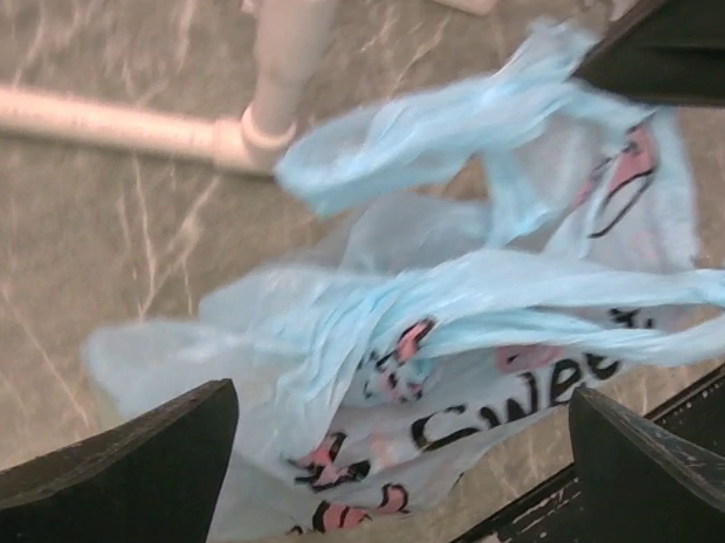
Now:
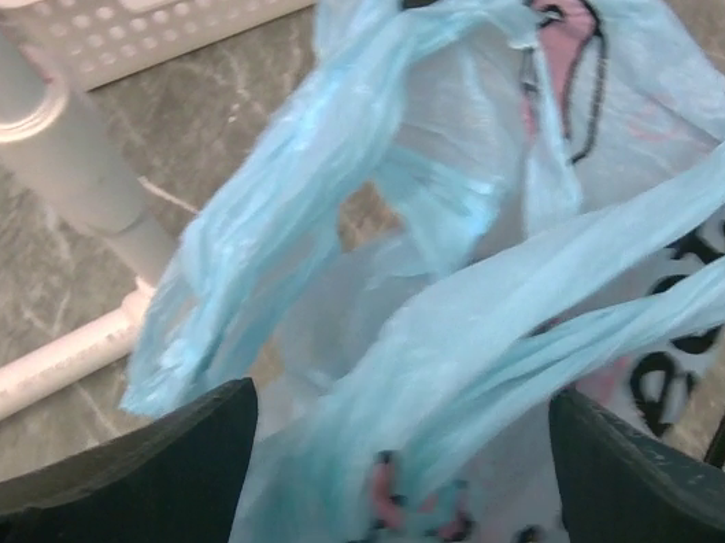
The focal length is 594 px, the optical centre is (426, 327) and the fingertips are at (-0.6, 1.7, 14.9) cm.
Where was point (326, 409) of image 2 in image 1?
[411, 279]
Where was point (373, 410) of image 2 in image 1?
[434, 295]
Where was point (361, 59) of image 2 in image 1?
[536, 88]
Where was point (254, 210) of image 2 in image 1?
[442, 120]
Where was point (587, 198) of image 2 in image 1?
[586, 258]
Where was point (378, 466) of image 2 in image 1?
[423, 325]
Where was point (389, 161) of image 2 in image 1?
[508, 155]
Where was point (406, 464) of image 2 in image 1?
[433, 332]
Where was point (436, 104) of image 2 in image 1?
[545, 145]
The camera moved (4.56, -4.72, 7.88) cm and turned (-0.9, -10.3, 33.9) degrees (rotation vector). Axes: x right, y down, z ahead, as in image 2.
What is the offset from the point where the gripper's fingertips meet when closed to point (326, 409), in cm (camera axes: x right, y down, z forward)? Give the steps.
Same point in image 1: (411, 279)
Lens distortion: small
With the camera's turn undone = (411, 279) rotated by (0.9, 10.3, -33.9) degrees = (485, 255)
Parallax in x = 485 - 326 = 159 px
Pixels from centre = 485 - 426 = 59 px
Depth = (focal length * move right - pixels from centre * move ahead) / parallax = (594 * 4.56 - 59 * 7.88) / 159 = (2708.64 - 464.92) / 159 = 2243.72 / 159 = 14.1 cm
Right of the camera = (x - centre x) * depth / focal length = (326 - 426) * 14.1 / 594 = -2.4 cm
Down from the camera = (y - centre y) * depth / focal length = (409 - 327) * 14.1 / 594 = 1.9 cm
Offset = (right, down, depth) - fingertips = (-2.4, 1.9, 14.1) - (-0.6, 1.7, 14.9) = (-1.8, 0.2, -0.8) cm
Is that point where the fingertips would close? yes
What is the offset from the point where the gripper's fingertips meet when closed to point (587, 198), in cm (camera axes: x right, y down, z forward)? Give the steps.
Same point in image 1: (586, 258)
Lens distortion: small
With the camera's turn undone = (586, 258) rotated by (0.9, 10.3, -33.9) degrees = (627, 130)
Parallax in y = 130 - 198 = -68 px
Pixels from centre = 130 - 327 = -197 px
Depth = (focal length * move down - pixels from centre * move ahead) / parallax = (594 * (-4.72) - (-197) * 7.88) / (-68) = (-2803.68 - (-1552.36)) / (-68) = -1251.32 / (-68) = 18.4 cm
Right of the camera = (x - centre x) * depth / focal length = (587 - 426) * 18.4 / 594 = 5.0 cm
Down from the camera = (y - centre y) * depth / focal length = (198 - 327) * 18.4 / 594 = -4.0 cm
Offset = (right, down, depth) - fingertips = (5.0, -4.0, 18.4) - (-0.6, 1.7, 14.9) = (5.6, -5.7, 3.5) cm
Is that point where the fingertips would close? no
